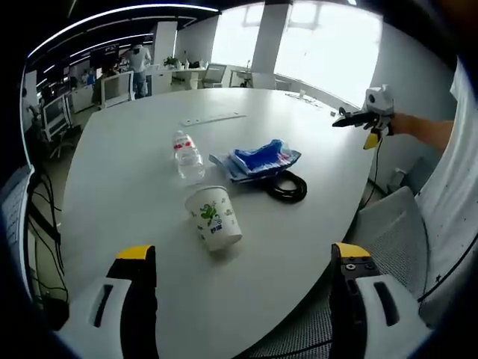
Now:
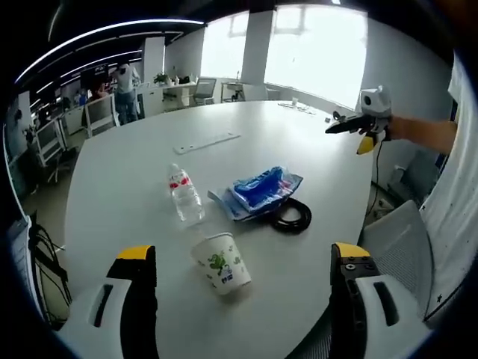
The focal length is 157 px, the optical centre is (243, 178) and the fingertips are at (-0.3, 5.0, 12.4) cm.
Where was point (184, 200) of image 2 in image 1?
[186, 159]
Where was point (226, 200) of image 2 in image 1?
[226, 164]
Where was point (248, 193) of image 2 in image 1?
[247, 158]
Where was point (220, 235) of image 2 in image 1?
[214, 188]
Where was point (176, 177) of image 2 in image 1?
[181, 140]
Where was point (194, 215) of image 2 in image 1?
[194, 173]
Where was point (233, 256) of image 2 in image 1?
[224, 208]
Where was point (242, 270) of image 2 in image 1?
[232, 222]
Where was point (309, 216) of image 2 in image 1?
[305, 190]
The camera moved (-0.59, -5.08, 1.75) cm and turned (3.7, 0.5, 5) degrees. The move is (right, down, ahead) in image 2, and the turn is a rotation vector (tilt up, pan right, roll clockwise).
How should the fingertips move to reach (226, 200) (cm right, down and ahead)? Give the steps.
Same point in image 1: (226, 164)
Lens distortion: small
Without the rotation = (226, 164) rotated by (-3.7, -0.5, -5) degrees = (224, 176)
Parallax in y = 176 − 200 = -24 px
Pixels from centre = 176 − 178 = -2 px
Depth = (focal length × move down − pixels from centre × move ahead) ÷ parallax = (157 × (-5.08) − (-2) × 1.75) ÷ (-24) = (-797.56 − (-3.5)) ÷ (-24) = -794.06 ÷ (-24) = 33.1 cm
Right of the camera ≈ -3.6 cm
Down from the camera ≈ 4.8 cm
From the fingertips = (right, down, depth) − fingertips = (-3.6, 4.8, 33.1) − (-0.3, 5.0, 12.4) = (-3.3, -0.2, 20.7) cm
Would the fingertips close on that exact spot? no
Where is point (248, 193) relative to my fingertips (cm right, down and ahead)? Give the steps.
Same point in image 1: (247, 158)
Lens distortion: small
Without the rotation = (247, 158) rotated by (-3.7, -0.5, -5) degrees = (244, 168)
Parallax in y = 168 − 193 = -25 px
Pixels from centre = 168 − 178 = -10 px
Depth = (focal length × move down − pixels from centre × move ahead) ÷ parallax = (157 × (-5.08) − (-10) × 1.75) ÷ (-25) = (-797.56 − (-17.5)) ÷ (-25) = -780.06 ÷ (-25) = 31.2 cm
Right of the camera = (x − centre x) × depth ÷ focal length = (248 − 243) × 31.2 ÷ 157 = 1.0 cm
Down from the camera = (y − centre y) × depth ÷ focal length = (193 − 178) × 31.2 ÷ 157 = 3.0 cm
From the fingertips = (right, down, depth) − fingertips = (1.0, 3.0, 31.2) − (-0.3, 5.0, 12.4) = (1.3, -2.0, 18.8) cm
Would the fingertips close on that exact spot? no
